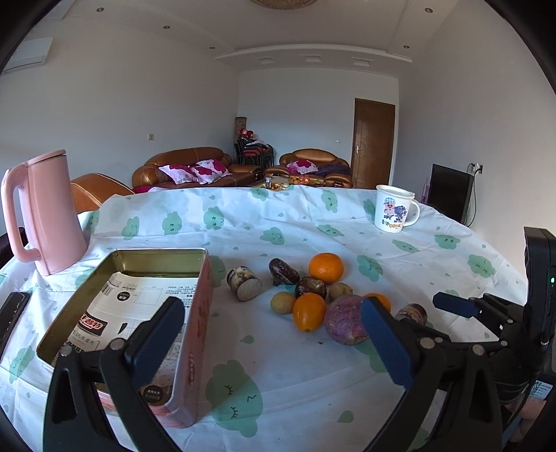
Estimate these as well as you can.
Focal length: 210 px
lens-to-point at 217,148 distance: 358 centimeters
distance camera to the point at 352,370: 15 centimeters
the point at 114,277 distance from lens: 24 centimeters
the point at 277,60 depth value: 320 centimeters
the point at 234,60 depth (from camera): 316 centimeters
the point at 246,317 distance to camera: 22 centimeters
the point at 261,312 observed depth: 23 centimeters
